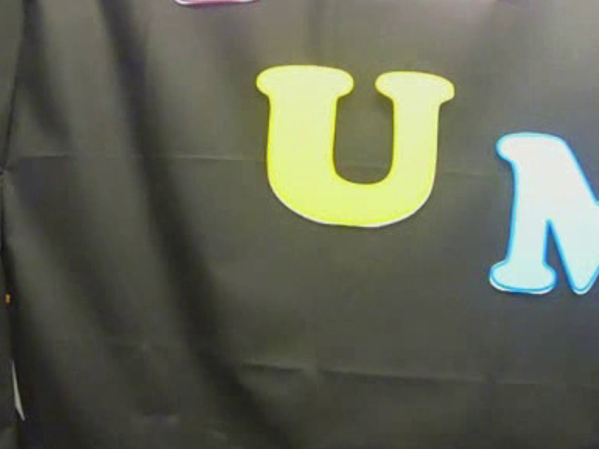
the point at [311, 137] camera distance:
872 millimeters
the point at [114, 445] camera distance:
896 millimeters
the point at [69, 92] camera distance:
860 millimeters
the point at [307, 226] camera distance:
874 millimeters
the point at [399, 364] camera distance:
837 millimeters
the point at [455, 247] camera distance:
831 millimeters
